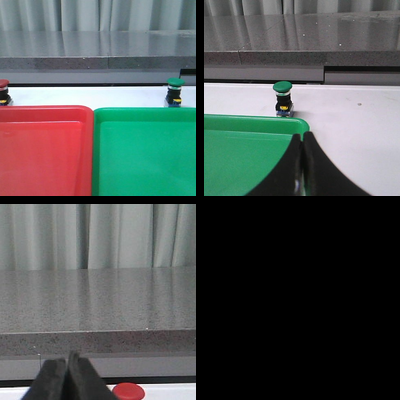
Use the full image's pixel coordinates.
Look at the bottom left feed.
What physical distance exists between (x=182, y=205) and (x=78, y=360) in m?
0.996

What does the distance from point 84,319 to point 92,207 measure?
0.501 meters

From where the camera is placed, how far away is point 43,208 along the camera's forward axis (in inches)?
40.08

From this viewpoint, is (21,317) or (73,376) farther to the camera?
(21,317)

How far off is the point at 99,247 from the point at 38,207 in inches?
8.67

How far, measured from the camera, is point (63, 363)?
0.116 metres

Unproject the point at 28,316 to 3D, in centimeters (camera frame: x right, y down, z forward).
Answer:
(-13.0, 2.7, 63.0)

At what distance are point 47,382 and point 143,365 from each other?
20.00 inches

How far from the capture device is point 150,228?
1038 millimetres

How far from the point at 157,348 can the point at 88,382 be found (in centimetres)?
48.7

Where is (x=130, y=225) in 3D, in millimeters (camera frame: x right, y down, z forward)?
(96, -227, 1029)

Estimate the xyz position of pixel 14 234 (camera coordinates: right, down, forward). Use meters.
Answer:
(-0.260, -0.209, 1.039)

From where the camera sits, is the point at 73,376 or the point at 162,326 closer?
the point at 73,376

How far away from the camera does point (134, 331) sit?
0.560 m

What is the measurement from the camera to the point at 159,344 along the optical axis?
0.569 meters

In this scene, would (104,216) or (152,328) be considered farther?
(104,216)

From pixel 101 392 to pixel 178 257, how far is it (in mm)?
1031

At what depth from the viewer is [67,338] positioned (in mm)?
554

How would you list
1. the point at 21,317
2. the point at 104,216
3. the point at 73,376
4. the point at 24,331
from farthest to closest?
the point at 104,216, the point at 21,317, the point at 24,331, the point at 73,376

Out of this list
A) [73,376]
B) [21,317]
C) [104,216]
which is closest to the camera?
[73,376]

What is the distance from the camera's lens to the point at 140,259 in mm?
1066

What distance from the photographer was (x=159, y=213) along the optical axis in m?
1.040

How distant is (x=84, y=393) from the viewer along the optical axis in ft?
0.296
